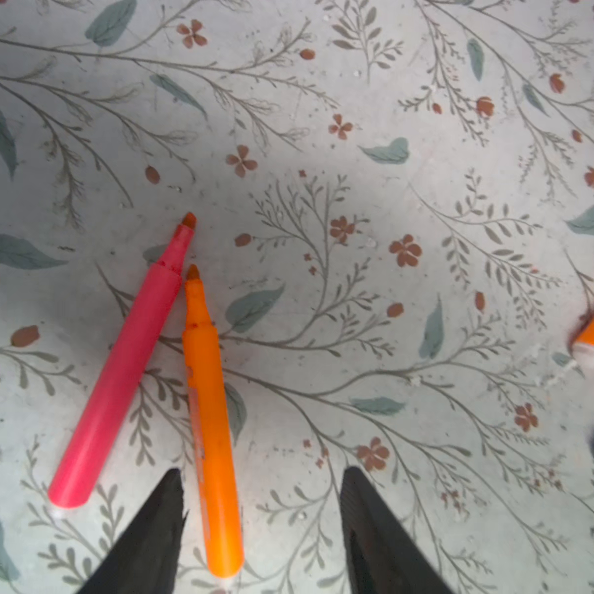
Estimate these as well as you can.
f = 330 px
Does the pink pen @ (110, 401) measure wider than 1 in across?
no
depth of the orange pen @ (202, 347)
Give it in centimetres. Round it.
14 cm
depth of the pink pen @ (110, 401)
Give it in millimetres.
132 mm
